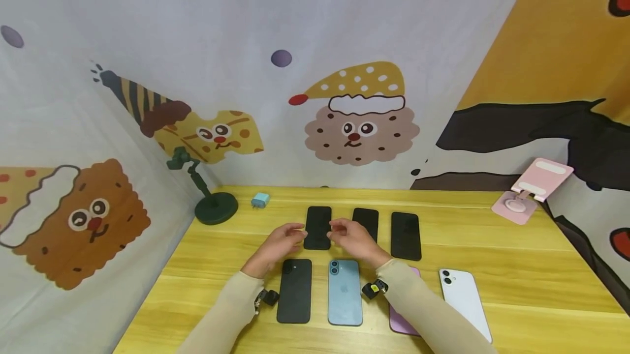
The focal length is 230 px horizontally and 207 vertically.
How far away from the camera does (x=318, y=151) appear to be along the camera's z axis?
61.2 centimetres

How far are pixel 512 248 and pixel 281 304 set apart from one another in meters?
0.58

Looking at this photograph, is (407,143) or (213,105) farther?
(407,143)

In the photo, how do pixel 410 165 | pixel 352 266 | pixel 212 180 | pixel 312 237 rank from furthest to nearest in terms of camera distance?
pixel 312 237 > pixel 212 180 > pixel 410 165 > pixel 352 266

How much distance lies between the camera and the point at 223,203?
2.320 ft

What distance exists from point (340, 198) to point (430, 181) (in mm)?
281

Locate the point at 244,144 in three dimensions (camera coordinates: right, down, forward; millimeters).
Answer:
(-184, -97, 615)

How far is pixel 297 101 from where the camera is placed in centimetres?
48.4

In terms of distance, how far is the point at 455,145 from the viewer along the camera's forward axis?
1.910 ft

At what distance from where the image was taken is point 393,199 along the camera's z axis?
0.70 m

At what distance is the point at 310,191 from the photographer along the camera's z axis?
0.76 meters

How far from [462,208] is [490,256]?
0.507 feet

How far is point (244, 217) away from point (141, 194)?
27.0 centimetres

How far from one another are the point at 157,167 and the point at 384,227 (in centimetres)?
59.8

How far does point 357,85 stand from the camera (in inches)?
17.78

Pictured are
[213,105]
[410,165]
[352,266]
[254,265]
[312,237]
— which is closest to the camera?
[254,265]

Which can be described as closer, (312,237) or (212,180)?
(212,180)

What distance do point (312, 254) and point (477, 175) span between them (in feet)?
1.78

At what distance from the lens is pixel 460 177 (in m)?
0.69

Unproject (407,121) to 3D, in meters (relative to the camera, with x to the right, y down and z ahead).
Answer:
(0.213, -0.138, 0.518)

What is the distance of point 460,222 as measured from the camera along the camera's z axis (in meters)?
0.63

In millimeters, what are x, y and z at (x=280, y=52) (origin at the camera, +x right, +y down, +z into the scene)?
(-58, -244, 409)

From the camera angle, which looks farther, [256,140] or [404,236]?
[404,236]
